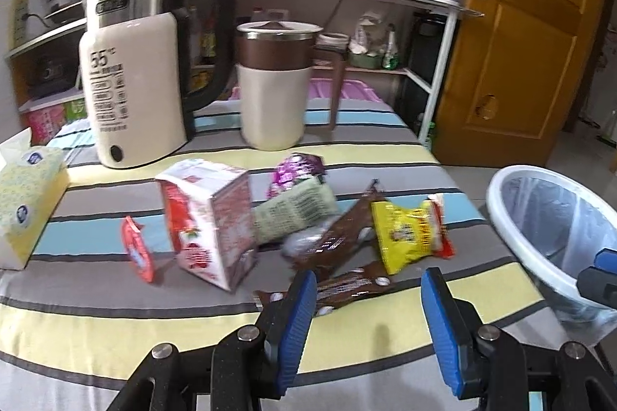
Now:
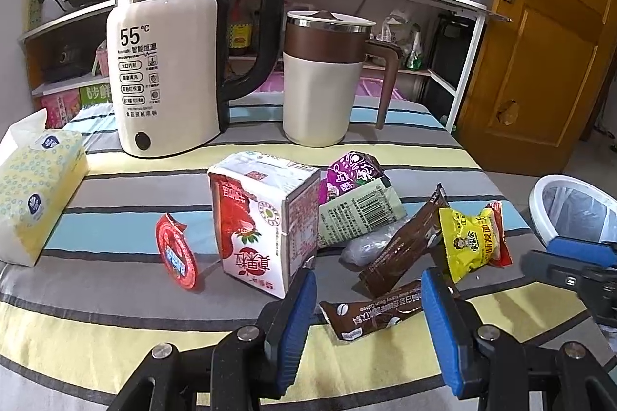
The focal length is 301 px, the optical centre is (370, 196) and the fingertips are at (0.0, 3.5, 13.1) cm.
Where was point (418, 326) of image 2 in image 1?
[355, 315]
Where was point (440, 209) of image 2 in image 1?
[373, 203]
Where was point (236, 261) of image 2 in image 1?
[185, 256]
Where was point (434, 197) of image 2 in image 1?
[368, 192]
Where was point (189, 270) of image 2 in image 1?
[147, 265]
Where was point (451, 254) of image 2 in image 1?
[387, 246]
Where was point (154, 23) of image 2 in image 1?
[120, 46]
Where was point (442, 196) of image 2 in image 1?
[378, 191]
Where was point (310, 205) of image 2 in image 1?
[240, 203]
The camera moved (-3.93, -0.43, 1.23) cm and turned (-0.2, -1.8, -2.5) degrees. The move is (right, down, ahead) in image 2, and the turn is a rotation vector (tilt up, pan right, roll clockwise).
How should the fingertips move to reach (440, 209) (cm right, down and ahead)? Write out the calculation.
Match in image 1: (373, 203)
Lens distortion: small
Corrected for the turn = (373, 203) rotated by (0.2, 1.8, 2.5) degrees = (382, 202)
Disparity in x = 382 - 440 = -58 px
Pixels from centre = 382 - 370 = 12 px
Depth = (focal length × move right - pixels from centre × move ahead) / disparity = (301 × (-3.93) - 12 × 1.23) / (-58) = (-1182.93 - 14.76) / (-58) = -1197.69 / (-58) = 20.6 cm
Right of the camera = (x - centre x) × depth / focal length = (440 - 370) × 20.6 / 301 = 4.8 cm
Down from the camera = (y - centre y) × depth / focal length = (209 - 196) × 20.6 / 301 = 0.9 cm
From the fingertips = (right, down, depth) - fingertips = (4.8, 0.9, 20.6) - (0.0, 3.5, 13.1) = (4.8, -2.6, 7.5) cm
If I closed now, would that point be between the fingertips? no
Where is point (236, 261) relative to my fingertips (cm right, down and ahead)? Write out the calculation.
Match in image 1: (185, 256)
Lens distortion: too large to triangulate
Depth ≈ 16.0 cm
Right of the camera ≈ -7.9 cm
Down from the camera ≈ 3.8 cm
From the fingertips = (right, down, depth) - fingertips = (-7.9, 3.8, 16.0) - (0.0, 3.5, 13.1) = (-7.9, 0.3, 2.9) cm
If I closed now, would that point be between the fingertips? no
